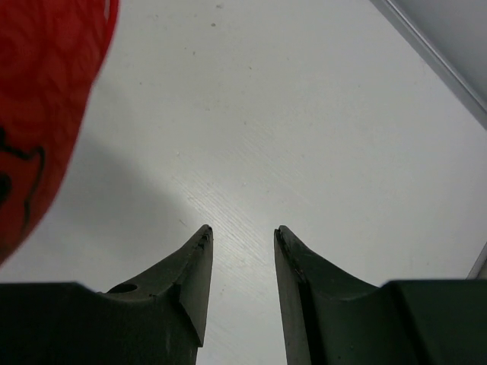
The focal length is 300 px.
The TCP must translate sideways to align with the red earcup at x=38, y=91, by 3.9 cm left.
